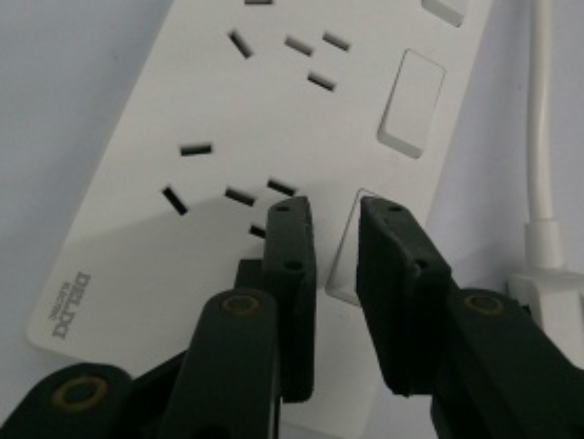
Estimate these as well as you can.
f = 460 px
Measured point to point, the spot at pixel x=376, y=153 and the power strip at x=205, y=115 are 4.6 centimetres apart.
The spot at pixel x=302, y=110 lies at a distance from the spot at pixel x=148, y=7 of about 6.0 centimetres.
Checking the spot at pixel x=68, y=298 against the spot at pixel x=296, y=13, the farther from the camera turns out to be the spot at pixel x=296, y=13.
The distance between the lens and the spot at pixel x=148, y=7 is 14.0 centimetres.
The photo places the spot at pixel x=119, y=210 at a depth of 10.8 centimetres.
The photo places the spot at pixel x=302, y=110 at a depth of 12.1 centimetres.
